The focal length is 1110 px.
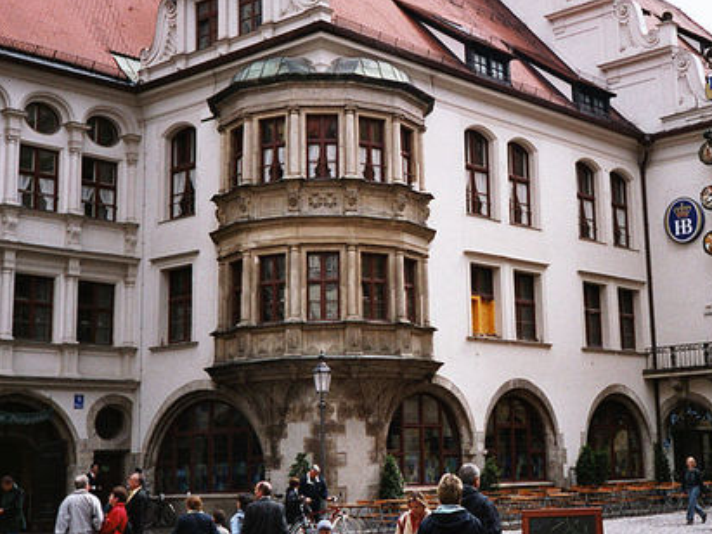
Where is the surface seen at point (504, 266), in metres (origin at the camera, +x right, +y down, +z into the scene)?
(4.19, -0.03, 30.95)

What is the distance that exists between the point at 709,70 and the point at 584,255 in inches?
353

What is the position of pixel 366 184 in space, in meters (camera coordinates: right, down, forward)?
(0.27, -2.01, 27.26)

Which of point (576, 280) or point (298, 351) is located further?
point (576, 280)

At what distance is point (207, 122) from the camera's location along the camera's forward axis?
1202 inches

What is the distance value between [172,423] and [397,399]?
22.2ft

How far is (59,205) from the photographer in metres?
30.4

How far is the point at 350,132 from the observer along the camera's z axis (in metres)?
27.3

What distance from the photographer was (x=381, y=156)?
28.0m

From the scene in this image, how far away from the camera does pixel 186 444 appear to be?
30089 mm

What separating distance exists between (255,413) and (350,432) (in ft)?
9.17

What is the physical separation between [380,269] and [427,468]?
5.39 metres

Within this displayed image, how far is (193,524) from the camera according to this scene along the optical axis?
14.1m

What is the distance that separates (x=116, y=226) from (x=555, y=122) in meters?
13.2

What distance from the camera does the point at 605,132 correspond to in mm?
35069

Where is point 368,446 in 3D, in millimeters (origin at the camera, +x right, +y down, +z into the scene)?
(294, 4301, 26565)

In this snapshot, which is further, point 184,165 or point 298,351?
point 184,165

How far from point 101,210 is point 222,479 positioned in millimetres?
8237

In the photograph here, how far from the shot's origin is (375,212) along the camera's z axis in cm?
2738

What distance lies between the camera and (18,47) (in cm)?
2980
